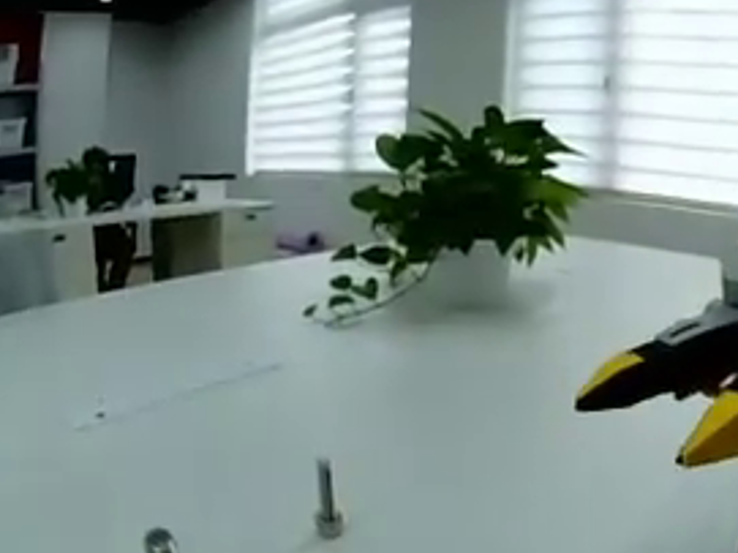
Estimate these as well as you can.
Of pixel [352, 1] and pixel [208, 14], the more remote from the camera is pixel [208, 14].
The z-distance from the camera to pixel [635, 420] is 579 mm.
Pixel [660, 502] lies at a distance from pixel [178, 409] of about 498 mm.
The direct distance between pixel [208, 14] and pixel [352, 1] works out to 1935 mm.
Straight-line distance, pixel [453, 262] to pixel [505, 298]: 146 mm.
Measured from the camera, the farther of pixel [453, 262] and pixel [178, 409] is pixel [453, 262].
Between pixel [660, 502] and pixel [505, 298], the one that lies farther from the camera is pixel [505, 298].
